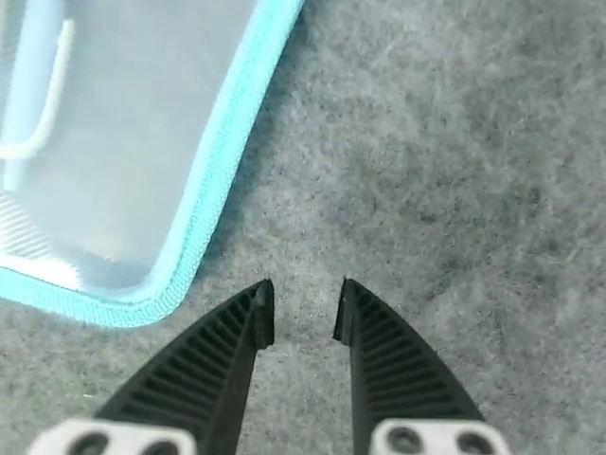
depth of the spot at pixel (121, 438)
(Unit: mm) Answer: 70
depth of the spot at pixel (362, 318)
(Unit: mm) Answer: 114
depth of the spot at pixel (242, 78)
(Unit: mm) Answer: 149
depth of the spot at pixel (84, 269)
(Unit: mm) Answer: 161
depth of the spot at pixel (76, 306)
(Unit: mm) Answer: 157
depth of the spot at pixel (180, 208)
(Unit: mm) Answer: 158
